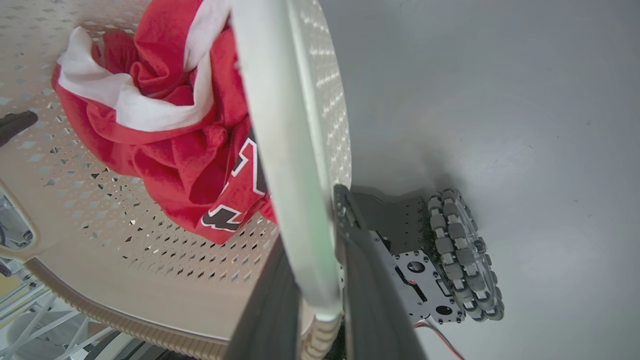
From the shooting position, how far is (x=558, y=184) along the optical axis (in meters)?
0.345

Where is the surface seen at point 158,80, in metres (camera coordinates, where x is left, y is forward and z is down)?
(0.134, 0.203, -0.082)

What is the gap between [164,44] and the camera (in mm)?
204

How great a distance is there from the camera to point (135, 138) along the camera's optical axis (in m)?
0.194

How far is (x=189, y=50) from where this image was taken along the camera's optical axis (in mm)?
207

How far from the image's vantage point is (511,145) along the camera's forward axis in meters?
0.343

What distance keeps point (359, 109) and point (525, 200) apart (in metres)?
0.295

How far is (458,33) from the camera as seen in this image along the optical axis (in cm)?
30.5

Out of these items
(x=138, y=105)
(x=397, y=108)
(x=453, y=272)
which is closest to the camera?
(x=138, y=105)

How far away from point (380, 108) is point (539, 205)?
0.955 ft

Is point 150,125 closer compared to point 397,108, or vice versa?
point 150,125

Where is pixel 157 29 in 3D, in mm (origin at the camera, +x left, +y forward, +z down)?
(134, 200, -124)

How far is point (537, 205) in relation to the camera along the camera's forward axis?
0.369 m

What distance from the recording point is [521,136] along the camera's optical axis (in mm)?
334

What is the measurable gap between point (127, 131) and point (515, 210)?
0.516 m

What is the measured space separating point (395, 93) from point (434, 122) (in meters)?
0.072

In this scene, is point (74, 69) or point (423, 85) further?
point (423, 85)

